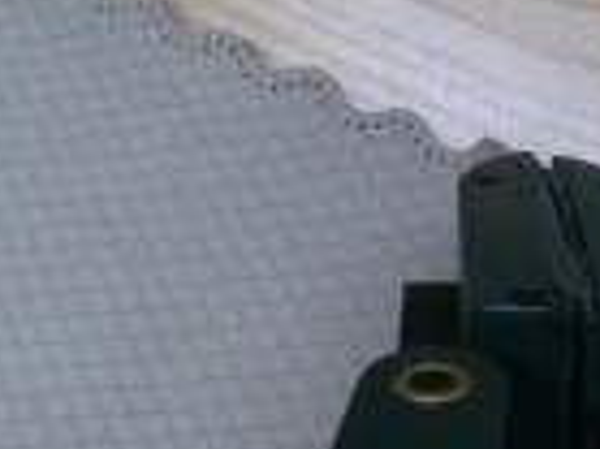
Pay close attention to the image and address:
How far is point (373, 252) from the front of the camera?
99 mm

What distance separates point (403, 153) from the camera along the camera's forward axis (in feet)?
0.34

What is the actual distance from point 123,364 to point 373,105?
0.04 m

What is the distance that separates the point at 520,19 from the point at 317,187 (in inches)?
1.66

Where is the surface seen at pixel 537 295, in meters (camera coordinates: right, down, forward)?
(0.019, 0.006, 0.075)

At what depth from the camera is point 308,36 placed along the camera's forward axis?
0.432 ft

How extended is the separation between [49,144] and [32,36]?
0.060 ft

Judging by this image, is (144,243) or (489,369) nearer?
(489,369)

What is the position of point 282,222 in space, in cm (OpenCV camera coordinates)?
(-0.1, 0.0, 10.3)

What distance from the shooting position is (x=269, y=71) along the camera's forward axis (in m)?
0.12

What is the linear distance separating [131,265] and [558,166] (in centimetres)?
4.8

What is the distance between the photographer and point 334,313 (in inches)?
3.85

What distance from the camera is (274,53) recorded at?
0.13 metres

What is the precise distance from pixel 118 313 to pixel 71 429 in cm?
1.2

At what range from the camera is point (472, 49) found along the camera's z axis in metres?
0.12

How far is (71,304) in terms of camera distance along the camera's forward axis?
0.345 ft

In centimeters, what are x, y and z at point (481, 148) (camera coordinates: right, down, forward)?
(2.2, -0.9, 11.2)

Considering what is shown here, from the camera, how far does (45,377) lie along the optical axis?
0.336ft

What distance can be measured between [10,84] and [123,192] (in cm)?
2.5
